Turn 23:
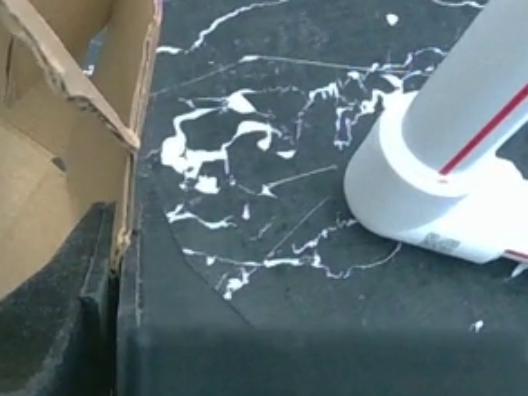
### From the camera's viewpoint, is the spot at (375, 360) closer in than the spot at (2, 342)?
yes

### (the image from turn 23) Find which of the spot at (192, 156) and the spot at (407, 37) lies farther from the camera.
spot at (407, 37)

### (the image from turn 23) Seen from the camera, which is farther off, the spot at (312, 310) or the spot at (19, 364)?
spot at (312, 310)

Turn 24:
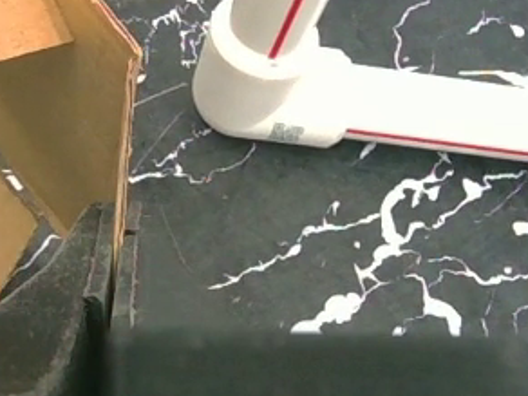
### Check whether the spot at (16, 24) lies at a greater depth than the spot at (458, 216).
no

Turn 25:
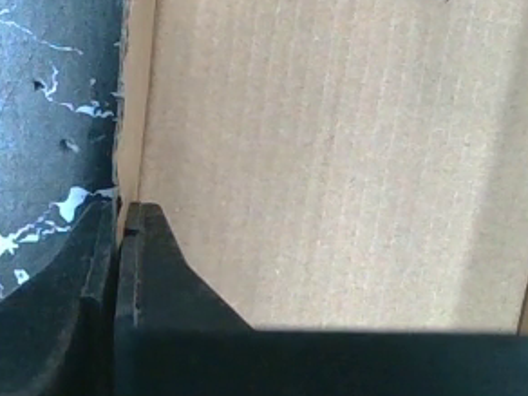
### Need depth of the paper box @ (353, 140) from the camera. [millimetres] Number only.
164

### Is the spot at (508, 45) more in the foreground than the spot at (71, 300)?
no

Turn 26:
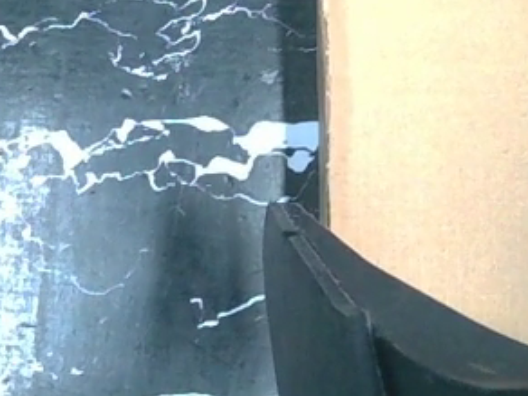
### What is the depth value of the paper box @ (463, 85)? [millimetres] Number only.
270

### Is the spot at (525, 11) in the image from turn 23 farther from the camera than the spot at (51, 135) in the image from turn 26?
no

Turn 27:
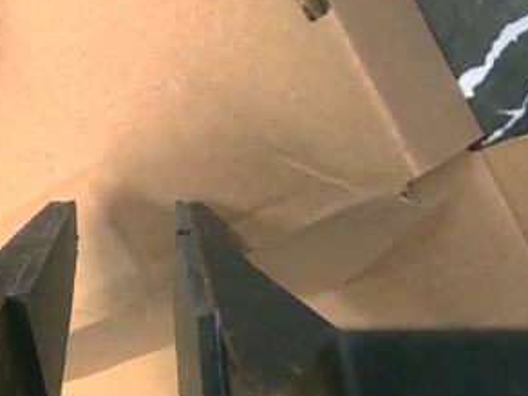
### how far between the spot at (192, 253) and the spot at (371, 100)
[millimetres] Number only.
41

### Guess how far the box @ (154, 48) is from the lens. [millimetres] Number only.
145

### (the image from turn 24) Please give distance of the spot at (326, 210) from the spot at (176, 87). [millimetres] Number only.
68

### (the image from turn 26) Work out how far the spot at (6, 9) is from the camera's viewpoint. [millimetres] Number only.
260

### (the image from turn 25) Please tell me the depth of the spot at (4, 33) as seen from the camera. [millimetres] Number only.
150

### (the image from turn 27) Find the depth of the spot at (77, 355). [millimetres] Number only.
181

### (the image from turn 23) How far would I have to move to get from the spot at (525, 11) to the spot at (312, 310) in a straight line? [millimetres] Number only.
119

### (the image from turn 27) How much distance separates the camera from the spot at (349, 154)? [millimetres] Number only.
134

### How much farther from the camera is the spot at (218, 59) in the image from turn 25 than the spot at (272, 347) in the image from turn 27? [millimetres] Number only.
74

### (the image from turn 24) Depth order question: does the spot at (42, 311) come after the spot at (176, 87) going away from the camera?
no

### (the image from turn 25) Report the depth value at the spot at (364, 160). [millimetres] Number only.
165

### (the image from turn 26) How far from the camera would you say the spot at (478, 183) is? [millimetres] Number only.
270

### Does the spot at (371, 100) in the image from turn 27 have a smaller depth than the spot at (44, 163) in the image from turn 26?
yes

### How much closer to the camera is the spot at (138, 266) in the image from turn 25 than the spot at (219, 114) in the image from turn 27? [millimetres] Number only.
37

